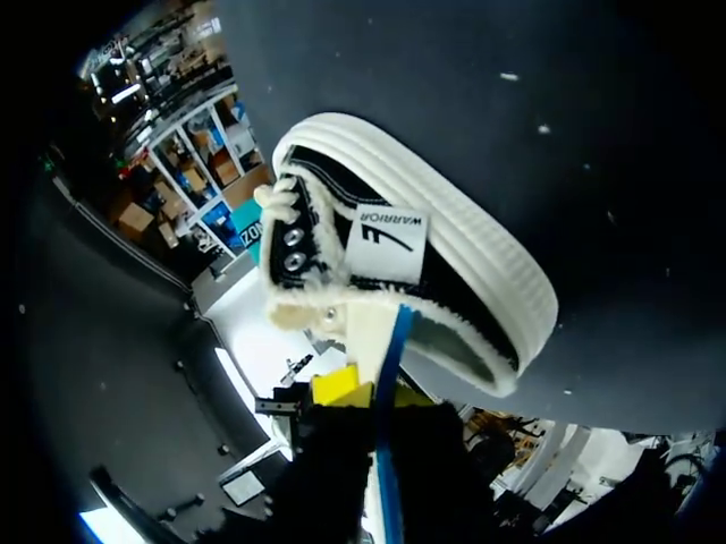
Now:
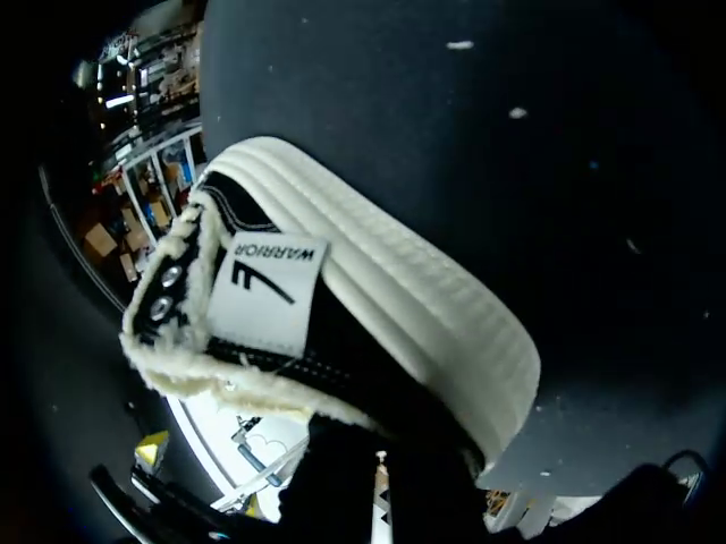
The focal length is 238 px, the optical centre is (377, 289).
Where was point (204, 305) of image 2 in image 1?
[340, 255]
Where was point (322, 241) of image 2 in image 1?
[424, 213]
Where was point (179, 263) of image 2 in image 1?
[298, 226]
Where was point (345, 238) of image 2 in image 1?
[438, 212]
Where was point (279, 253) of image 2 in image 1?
[396, 219]
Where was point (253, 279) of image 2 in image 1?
[380, 236]
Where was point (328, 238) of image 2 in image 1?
[427, 211]
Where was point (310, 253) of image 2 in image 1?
[418, 220]
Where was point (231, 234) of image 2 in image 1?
[346, 204]
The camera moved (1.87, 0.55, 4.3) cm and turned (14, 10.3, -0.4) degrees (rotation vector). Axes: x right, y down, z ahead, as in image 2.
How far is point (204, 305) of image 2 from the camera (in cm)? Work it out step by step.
Same point in image 1: (340, 255)
Lens distortion: too large to triangulate
Depth ≈ 6.0 cm
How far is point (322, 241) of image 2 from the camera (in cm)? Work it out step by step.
Same point in image 1: (424, 213)
Lens distortion: small
With the camera's turn undone = (424, 213) rotated by (-14, -10.3, 0.4) degrees = (380, 275)
Shift in x = 380 - 322 = 58 px
Pixels from centre = 380 - 377 = 3 px
Depth = (focal length × move right - pixels from centre × move ahead) / shift = (238 × 1.87 - 3 × 4.3) / 58 = (445.06 - 12.9) / 58 = 432.16 / 58 = 7.5 cm
